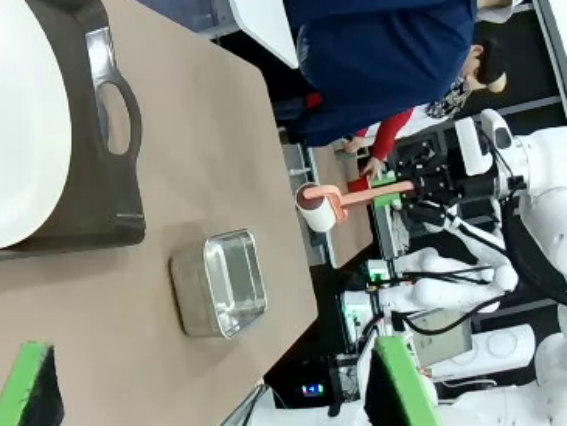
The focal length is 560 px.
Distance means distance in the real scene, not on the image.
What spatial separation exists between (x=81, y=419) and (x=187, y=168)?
0.41 metres

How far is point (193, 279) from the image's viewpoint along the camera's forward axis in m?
0.65

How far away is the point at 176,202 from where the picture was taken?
2.395 ft

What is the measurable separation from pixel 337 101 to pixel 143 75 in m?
1.40

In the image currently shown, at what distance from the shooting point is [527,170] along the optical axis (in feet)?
2.50

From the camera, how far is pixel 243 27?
1.29 metres

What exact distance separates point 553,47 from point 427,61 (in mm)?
2636

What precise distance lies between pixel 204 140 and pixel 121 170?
0.30 m

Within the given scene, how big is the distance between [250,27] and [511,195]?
810 millimetres

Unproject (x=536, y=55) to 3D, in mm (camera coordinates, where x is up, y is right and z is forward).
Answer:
(1205, 2022, 4038)

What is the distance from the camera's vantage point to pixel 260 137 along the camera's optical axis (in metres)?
1.15

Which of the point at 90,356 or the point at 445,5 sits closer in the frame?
the point at 90,356

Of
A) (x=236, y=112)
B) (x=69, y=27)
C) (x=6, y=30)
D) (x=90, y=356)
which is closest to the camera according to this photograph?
(x=6, y=30)

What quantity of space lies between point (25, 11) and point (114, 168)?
0.636ft

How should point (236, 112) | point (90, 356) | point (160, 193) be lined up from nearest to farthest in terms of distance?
point (90, 356) → point (160, 193) → point (236, 112)

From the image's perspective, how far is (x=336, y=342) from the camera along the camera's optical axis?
210.6 centimetres

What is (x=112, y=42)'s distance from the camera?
593 mm

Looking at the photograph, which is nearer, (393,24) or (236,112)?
(236,112)

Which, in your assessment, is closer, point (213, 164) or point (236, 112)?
point (213, 164)

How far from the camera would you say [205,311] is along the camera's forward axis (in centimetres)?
65.2

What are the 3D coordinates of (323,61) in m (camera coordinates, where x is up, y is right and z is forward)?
(0.539, 0.152, 1.974)

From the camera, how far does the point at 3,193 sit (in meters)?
0.41

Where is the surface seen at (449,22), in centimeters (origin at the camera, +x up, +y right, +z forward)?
(67.1, 61.1, 189.9)
